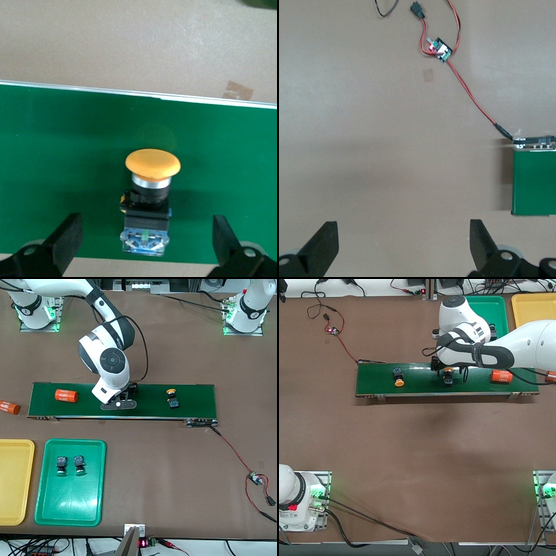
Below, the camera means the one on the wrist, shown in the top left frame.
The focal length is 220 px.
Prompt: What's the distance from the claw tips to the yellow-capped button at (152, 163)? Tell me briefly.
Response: The yellow-capped button at (152, 163) sits 4.3 cm from the gripper's fingertips.

